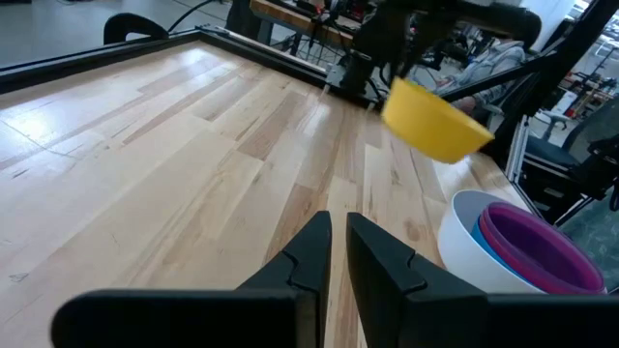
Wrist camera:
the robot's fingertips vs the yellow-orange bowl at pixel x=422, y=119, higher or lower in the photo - lower
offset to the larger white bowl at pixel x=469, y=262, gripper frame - 13.7 centimetres right, then 12.0 centimetres down, then 15.2 centimetres forward
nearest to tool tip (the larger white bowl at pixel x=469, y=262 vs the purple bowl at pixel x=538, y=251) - the larger white bowl
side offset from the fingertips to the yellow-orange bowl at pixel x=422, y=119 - 9.6 centimetres right
